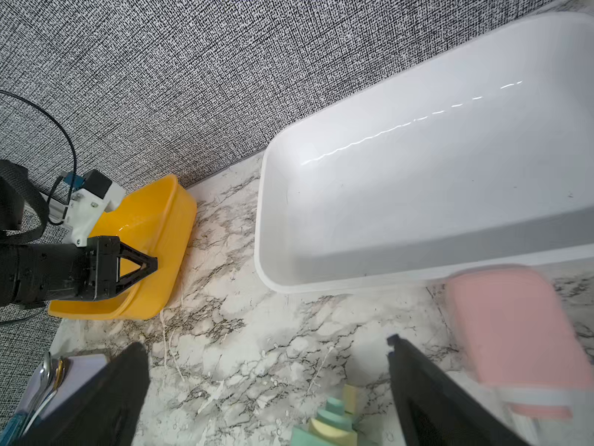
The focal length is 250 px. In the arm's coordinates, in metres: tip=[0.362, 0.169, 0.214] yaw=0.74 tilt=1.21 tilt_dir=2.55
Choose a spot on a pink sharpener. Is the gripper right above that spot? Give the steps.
Pink sharpener: at (518, 335)
Going straight down, the gripper lands at: (382, 403)
Offset right in the image: about 0.101 m
Offset up in the image: about 0.023 m
Image right, in the arm's axes = (cos(yaw), sin(yaw)) = (cos(0.74), sin(0.74)) = (0.738, 0.674)
Image up, in the arm's axes = (-sin(yaw), cos(yaw)) = (-0.674, 0.738)
Move = offset right * image right + offset up * image up = 0.101 * (0.738, 0.674) + 0.023 * (-0.674, 0.738) = (0.059, 0.085) m
New position = tip + move = (0.362, 0.169) + (0.059, 0.085) = (0.421, 0.254) m
Length of the move = sqrt(0.059^2 + 0.085^2) = 0.103 m
Lined up (within 0.02 m)? 0.103 >= 0.02, so no
